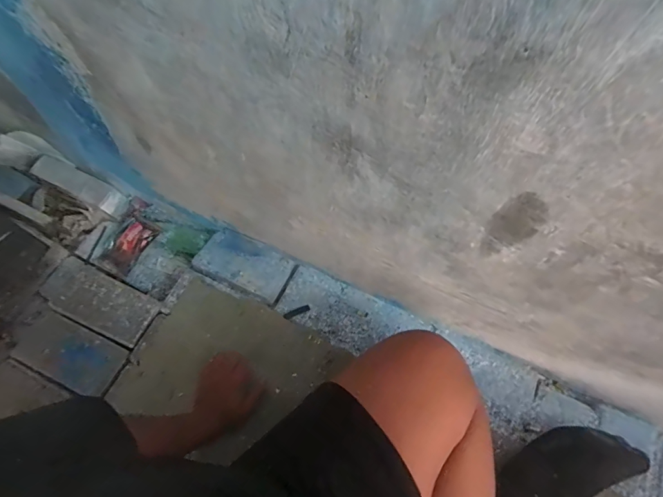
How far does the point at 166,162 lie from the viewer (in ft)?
2.484

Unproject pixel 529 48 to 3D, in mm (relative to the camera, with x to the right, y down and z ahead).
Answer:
(147, -149, 280)

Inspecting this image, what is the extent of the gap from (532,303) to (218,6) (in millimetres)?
555

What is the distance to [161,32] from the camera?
0.445 m

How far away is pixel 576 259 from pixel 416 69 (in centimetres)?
29.2

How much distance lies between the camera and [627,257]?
1.322 ft

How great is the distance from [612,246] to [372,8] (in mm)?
339

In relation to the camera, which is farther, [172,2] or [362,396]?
[362,396]

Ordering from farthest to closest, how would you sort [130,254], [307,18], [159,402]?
[130,254]
[159,402]
[307,18]

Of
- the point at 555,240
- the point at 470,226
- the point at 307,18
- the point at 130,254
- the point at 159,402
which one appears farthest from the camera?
the point at 130,254

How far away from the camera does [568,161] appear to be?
342mm

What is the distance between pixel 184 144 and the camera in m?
0.638

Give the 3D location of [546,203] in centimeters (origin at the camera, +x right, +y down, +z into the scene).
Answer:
(22.3, -4.7, 39.1)

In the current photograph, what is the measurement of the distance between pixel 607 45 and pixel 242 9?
0.312 m

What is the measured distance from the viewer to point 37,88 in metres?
0.758

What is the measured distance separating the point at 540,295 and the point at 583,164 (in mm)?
251

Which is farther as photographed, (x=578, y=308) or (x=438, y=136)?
(x=578, y=308)

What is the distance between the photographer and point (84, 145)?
904 millimetres

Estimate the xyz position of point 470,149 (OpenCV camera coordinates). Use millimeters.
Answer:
(141, -100, 381)

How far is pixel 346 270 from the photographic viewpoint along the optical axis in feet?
2.534

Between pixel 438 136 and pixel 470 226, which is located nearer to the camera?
pixel 438 136

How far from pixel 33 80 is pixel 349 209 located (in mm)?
684

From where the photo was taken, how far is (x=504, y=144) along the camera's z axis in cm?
35.9
